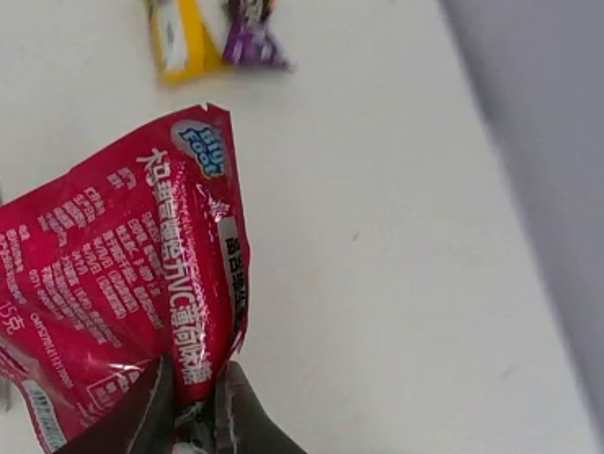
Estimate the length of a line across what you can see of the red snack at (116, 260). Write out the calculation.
Real size ≈ 5.7 cm
Edges: (70, 172), (192, 404)
Size in the image = sqrt((192 - 70)^2 + (404 - 172)^2) = 262 px
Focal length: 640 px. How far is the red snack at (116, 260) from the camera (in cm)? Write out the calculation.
Depth = focal length * real size / size in the image = 640 * 5.7 / 262 = 13.9 cm
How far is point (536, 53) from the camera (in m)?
0.545
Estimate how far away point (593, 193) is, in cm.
52.0
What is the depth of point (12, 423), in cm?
43.4
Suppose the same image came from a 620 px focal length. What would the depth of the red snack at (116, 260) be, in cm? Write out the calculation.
Depth = focal length * real size / size in the image = 620 * 5.7 / 262 = 13.5 cm
